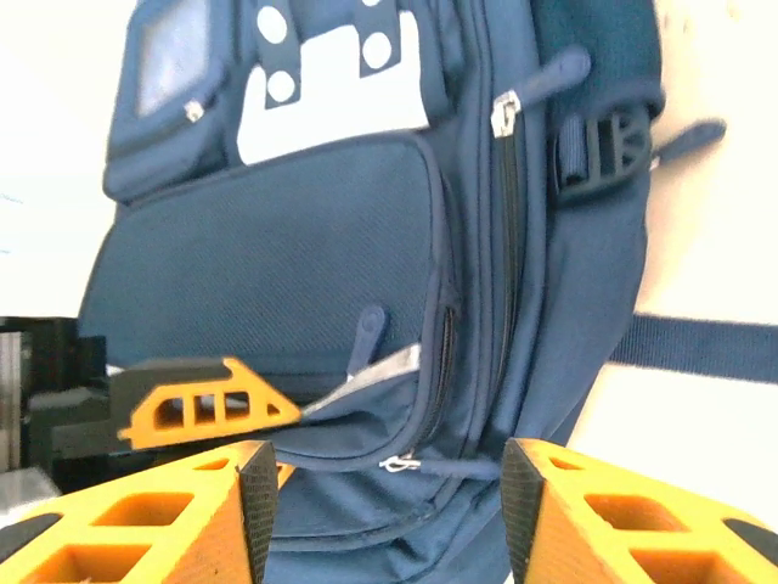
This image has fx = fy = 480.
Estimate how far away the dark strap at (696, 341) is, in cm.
19.9
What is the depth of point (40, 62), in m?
0.66
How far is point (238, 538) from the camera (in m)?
0.07
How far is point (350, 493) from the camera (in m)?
0.18
